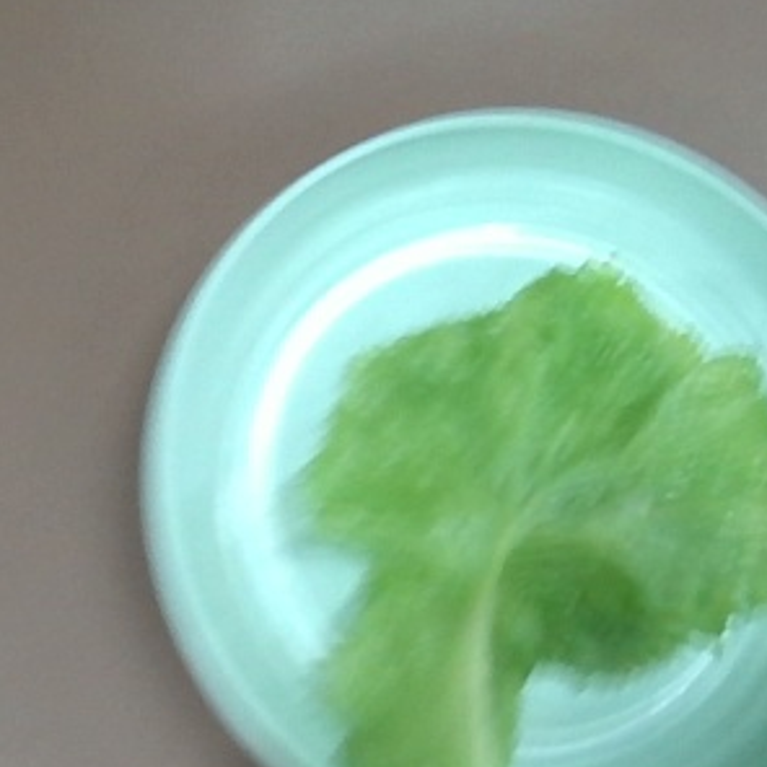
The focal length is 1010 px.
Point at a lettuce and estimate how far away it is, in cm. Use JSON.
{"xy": [540, 532], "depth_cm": 25.5}
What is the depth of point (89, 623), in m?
0.26
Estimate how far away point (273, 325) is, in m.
0.27
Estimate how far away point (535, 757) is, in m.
0.26
